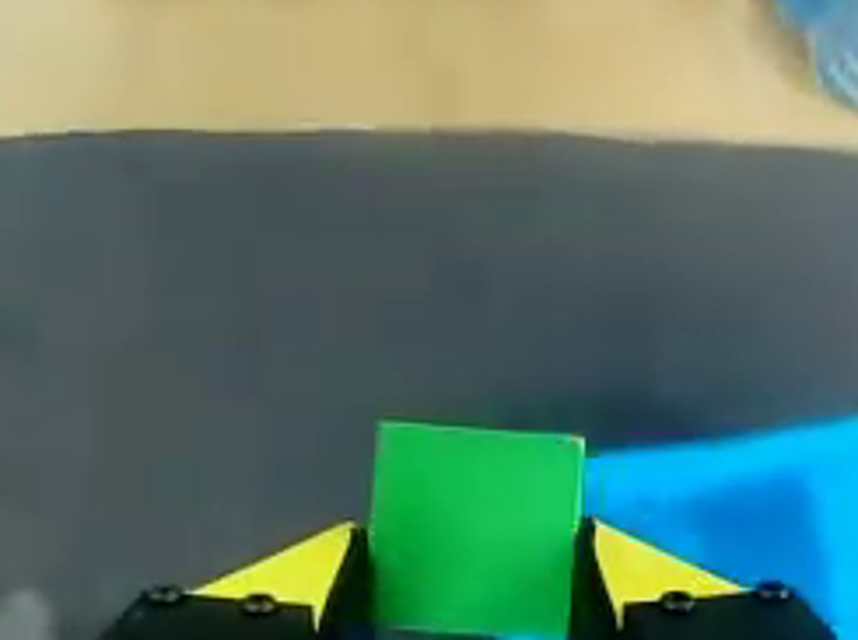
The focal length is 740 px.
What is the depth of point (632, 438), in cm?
31.3
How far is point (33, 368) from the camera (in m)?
0.28
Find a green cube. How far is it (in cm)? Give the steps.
Position in the image: (481, 529)
Opposite edges: (369, 524), (572, 539)
Size in the image = √((572 − 369)² + (539 − 524)²) = 204 px
Real size ≈ 3.5 cm
Depth = focal length × real size / size in the image = 740 × 3.5 / 204 = 12.7 cm
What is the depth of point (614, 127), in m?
1.35
